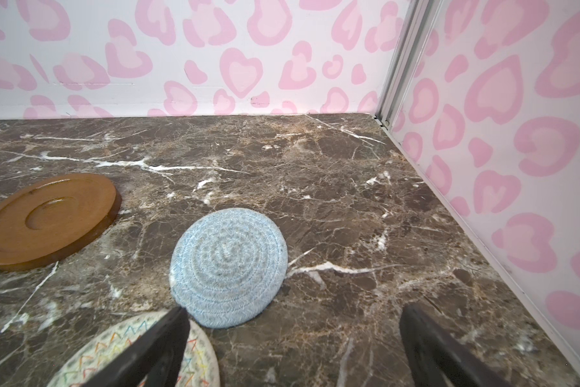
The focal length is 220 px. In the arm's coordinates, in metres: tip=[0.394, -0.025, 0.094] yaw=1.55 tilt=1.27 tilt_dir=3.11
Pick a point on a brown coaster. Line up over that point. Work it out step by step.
Brown coaster: at (60, 213)
Going straight down, the gripper lands at: (285, 363)
Gap right in the image ≈ -0.231 m
Gap up in the image ≈ 0.115 m
Image right, in the arm's axes = (cos(yaw), sin(yaw)) = (cos(1.55), sin(1.55)) = (0.021, 1.000)
Image up, in the arm's axes = (-sin(yaw), cos(yaw)) = (-1.000, 0.021)
Move = gap right × image right + gap up × image up = -0.231 × (0.021, 1.000) + 0.115 × (-1.000, 0.021) = (-0.120, -0.229) m
Goal = tip + move = (0.394, -0.025) + (-0.120, -0.229) = (0.274, -0.254) m
Length of the move = √((-0.120)² + (-0.229)²) = 0.259 m
Already lined up (within 0.02 m)? 0.259 ≥ 0.02, so no
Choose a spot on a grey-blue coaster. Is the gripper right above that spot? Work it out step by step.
Grey-blue coaster: at (229, 260)
Going straight down, the gripper lands at: (285, 363)
Gap right in the image ≈ -0.051 m
Gap up in the image ≈ 0.070 m
Image right, in the arm's axes = (cos(yaw), sin(yaw)) = (cos(1.55), sin(1.55)) = (0.021, 1.000)
Image up, in the arm's axes = (-sin(yaw), cos(yaw)) = (-1.000, 0.021)
Move = gap right × image right + gap up × image up = -0.051 × (0.021, 1.000) + 0.070 × (-1.000, 0.021) = (-0.071, -0.050) m
Goal = tip + move = (0.394, -0.025) + (-0.071, -0.050) = (0.323, -0.075) m
Length of the move = √((-0.071)² + (-0.050)²) = 0.087 m
Lined up (within 0.02 m)? 0.087 ≥ 0.02, so no
